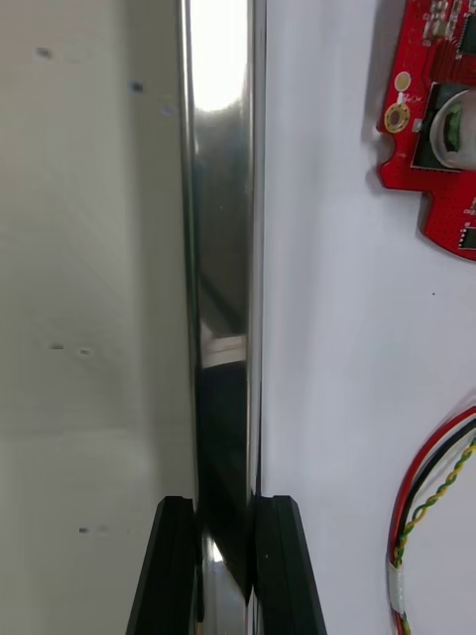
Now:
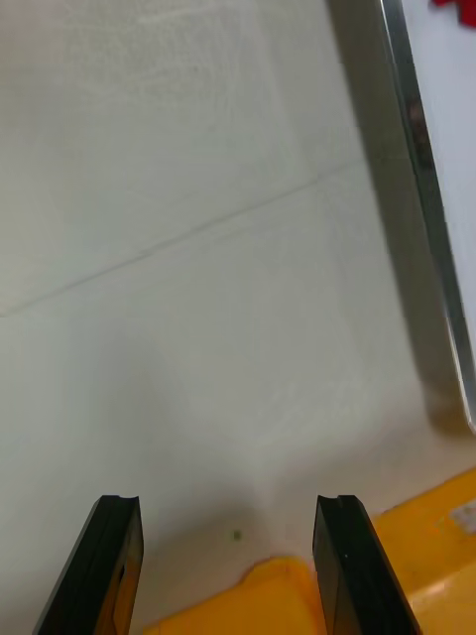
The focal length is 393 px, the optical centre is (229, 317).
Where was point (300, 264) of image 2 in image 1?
out of view
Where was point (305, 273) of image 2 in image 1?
out of view
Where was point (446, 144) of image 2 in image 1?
out of view
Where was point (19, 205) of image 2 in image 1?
[365, 264]
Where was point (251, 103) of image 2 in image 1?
out of view
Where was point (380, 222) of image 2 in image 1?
out of view
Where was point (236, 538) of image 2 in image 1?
out of view
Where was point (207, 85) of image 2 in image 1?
out of view
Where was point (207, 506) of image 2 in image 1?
out of view
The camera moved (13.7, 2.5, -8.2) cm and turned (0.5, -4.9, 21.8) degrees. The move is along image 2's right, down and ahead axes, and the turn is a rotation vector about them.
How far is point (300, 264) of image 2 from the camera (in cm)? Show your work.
Same point in image 1: out of view, so can't triangulate
Depth by eye: about 22.0 cm
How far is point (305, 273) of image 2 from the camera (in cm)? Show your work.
Same point in image 1: out of view, so can't triangulate
Depth by eye: about 22.2 cm
